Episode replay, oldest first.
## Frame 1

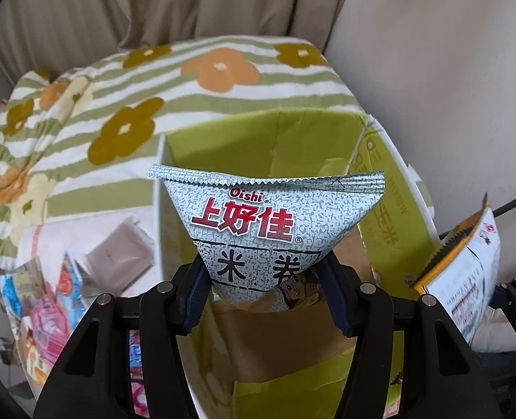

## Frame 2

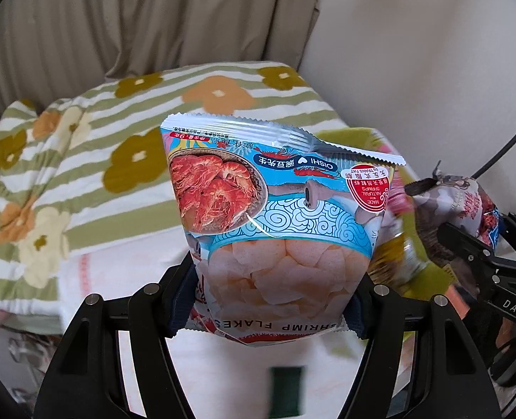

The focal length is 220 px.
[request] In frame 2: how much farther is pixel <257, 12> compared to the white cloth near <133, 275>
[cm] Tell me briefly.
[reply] Pixel <257, 12> sits 54.9 centimeters further back.
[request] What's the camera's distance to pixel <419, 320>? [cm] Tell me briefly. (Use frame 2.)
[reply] Estimated at 5.8 centimeters.
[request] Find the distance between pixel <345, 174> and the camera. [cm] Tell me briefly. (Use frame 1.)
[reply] Estimated at 29.9 centimeters.
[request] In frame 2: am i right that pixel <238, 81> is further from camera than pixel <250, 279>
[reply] yep
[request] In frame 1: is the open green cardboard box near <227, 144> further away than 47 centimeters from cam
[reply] nope
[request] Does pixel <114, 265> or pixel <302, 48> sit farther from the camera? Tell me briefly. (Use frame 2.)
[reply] Pixel <302, 48> lies farther out.
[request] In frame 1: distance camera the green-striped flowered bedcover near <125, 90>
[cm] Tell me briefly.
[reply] About 64.5 centimeters.
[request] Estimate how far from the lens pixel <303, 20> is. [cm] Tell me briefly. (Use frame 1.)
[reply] 86.4 centimeters.
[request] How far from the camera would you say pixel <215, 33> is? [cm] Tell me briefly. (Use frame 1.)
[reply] The depth is 86.7 centimeters.
